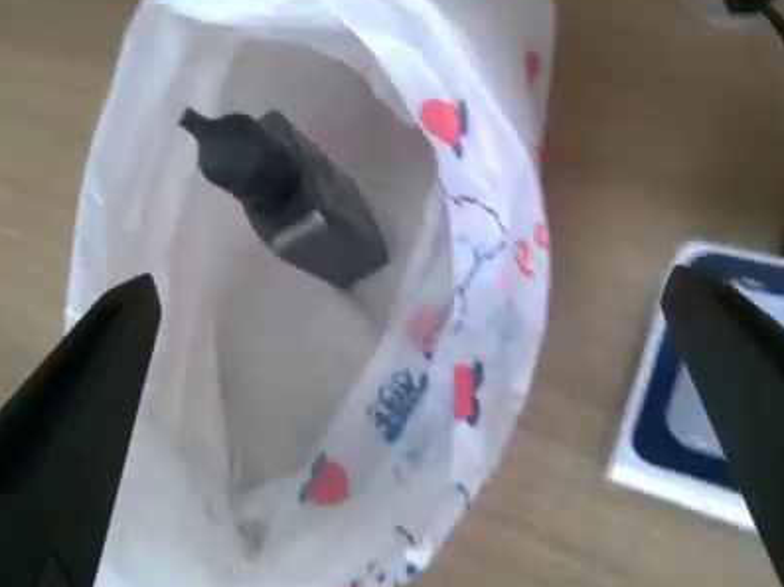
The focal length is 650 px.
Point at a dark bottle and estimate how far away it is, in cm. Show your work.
Location: (305, 206)
Opposite edges: (252, 223), (319, 151)
Size in the image = √((319 - 252)² + (223 - 151)²) = 98 px
Physical size ≈ 4.6 cm
Distance = focal length · physical size / size in the image = 650 · 4.6 / 98 = 30.5 cm
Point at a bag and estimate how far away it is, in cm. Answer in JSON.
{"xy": [330, 404], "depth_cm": 37.1}
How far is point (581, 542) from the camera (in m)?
0.318
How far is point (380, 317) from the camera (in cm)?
37.0
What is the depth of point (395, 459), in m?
0.348
